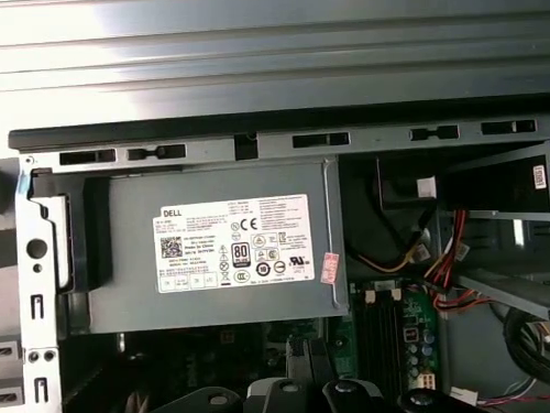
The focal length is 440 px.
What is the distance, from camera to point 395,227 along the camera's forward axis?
36.6cm

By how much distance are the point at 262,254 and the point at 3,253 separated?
0.801 ft

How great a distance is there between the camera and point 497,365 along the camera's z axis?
1.207 ft

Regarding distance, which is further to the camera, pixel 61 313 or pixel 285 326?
pixel 285 326

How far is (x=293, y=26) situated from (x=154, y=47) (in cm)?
12.3

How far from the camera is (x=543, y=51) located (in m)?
0.375

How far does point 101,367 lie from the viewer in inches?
11.03

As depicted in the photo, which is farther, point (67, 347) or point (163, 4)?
point (163, 4)

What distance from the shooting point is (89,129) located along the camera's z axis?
207 mm

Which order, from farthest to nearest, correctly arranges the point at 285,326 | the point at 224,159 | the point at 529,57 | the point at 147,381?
1. the point at 529,57
2. the point at 285,326
3. the point at 147,381
4. the point at 224,159

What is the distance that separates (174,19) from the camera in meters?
0.376

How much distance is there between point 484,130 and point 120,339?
0.280 meters

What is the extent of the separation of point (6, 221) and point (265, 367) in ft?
0.821

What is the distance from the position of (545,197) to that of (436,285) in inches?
4.44

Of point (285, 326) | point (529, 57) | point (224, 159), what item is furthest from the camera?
point (529, 57)

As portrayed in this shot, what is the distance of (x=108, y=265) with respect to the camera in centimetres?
21.6

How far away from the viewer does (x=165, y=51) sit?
37.6 centimetres

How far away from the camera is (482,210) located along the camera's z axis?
11.70 inches

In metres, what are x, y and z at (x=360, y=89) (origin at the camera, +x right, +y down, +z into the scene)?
(0.075, -0.102, 0.376)

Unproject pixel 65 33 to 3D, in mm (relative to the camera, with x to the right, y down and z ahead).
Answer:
(-185, -152, 376)

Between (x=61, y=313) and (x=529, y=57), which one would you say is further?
(x=529, y=57)

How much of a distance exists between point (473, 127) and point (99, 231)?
19.0 cm

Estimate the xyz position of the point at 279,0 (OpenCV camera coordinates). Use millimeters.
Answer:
(4, -181, 375)
